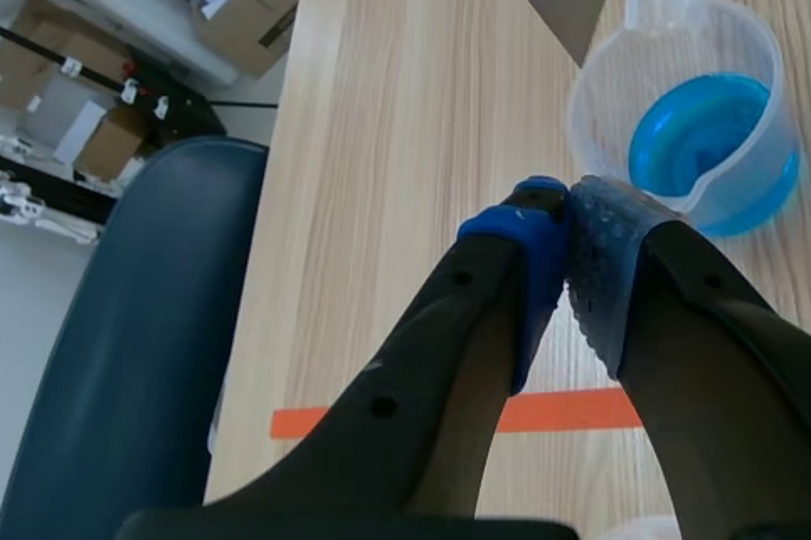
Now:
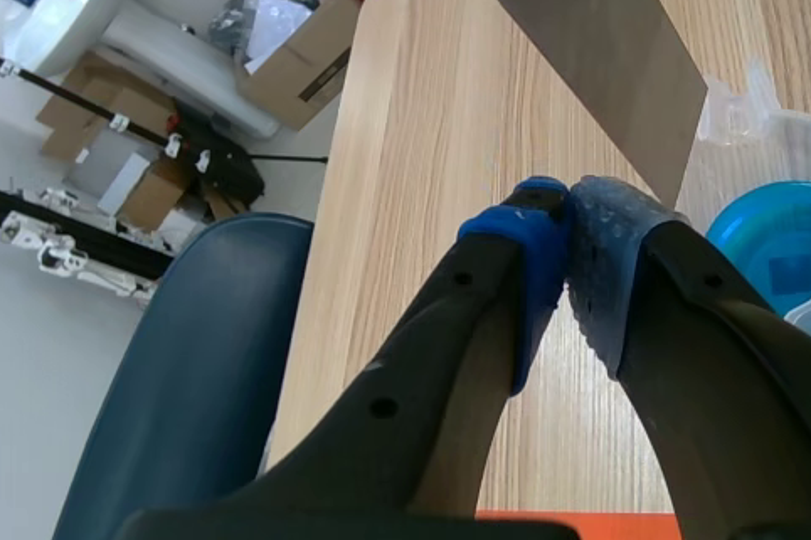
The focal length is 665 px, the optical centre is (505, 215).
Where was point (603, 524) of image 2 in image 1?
[539, 402]
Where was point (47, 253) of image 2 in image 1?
[2, 200]
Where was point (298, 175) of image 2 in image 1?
[259, 121]
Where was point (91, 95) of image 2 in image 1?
[41, 39]
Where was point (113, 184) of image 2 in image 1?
[69, 132]
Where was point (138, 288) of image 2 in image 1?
[98, 235]
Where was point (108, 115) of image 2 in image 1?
[60, 59]
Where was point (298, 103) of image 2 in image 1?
[258, 49]
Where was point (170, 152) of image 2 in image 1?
[127, 97]
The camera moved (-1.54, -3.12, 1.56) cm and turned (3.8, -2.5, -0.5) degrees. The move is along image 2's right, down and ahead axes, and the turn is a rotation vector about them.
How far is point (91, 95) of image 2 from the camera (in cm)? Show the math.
Same point in image 1: (41, 39)
Lens distortion: small
Without the rotation = (41, 39) rotated by (-3.8, 2.5, 0.5) degrees = (91, 86)
Shift in y = 86 − 95 = -9 px, too small to triangulate
Estimated depth ≈ 212.5 cm
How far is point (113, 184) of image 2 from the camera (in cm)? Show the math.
Same point in image 1: (69, 132)
Lens distortion: small
Without the rotation = (69, 132) rotated by (-3.8, 2.5, 0.5) degrees = (112, 175)
Shift in y = 175 − 184 = -9 px, too small to triangulate
Estimated depth ≈ 207.3 cm
